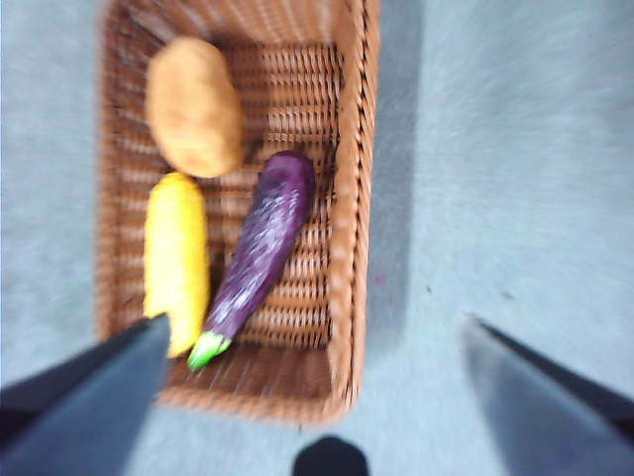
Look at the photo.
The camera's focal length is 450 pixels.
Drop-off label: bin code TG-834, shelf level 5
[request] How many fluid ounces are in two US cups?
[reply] There are 16 US fluid ounces in two US cups.
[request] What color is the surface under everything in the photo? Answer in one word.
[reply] Gray
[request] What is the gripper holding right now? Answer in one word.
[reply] Nothing
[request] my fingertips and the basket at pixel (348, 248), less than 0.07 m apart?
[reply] nope
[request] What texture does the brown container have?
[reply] It has a woven, wicker-like texture.
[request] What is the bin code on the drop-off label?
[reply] TG-834
